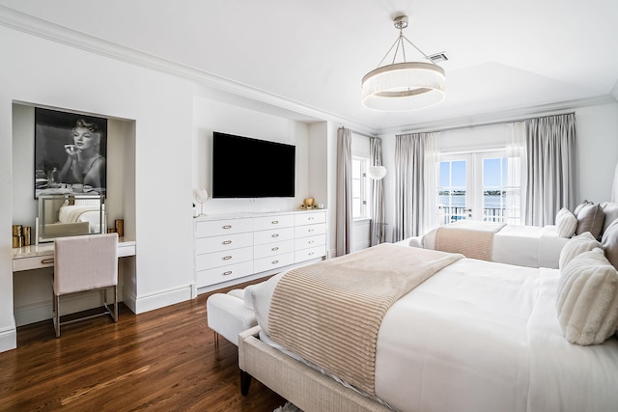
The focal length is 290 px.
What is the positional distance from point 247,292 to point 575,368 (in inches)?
60.1

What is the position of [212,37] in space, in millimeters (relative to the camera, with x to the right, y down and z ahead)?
(-845, -1486, 2570)

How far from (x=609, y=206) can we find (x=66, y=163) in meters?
5.29

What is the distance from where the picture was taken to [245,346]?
5.63 ft

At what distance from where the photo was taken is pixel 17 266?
232 cm

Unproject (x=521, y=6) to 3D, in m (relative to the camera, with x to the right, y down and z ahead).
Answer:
(1.57, -1.48, 2.16)

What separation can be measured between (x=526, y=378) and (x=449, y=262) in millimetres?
1303

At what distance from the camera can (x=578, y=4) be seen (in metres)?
2.15

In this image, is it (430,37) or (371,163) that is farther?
(371,163)

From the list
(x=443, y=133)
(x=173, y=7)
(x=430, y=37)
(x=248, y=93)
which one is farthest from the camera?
(x=443, y=133)

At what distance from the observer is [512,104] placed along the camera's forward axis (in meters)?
4.51

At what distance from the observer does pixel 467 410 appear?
1.02 metres

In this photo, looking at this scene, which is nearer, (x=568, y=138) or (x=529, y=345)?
(x=529, y=345)

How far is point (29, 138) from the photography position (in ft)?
8.57

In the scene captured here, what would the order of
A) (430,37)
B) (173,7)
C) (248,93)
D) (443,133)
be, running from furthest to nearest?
1. (443,133)
2. (248,93)
3. (430,37)
4. (173,7)

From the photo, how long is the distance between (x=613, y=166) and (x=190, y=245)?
5.70m

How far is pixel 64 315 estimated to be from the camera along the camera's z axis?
2838 mm

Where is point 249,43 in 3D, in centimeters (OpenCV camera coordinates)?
(-55, -150, 269)

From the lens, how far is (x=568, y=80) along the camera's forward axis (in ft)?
11.7

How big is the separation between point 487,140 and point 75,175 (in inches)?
230

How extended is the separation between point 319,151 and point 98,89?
3.25 metres

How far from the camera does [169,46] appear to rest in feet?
8.89
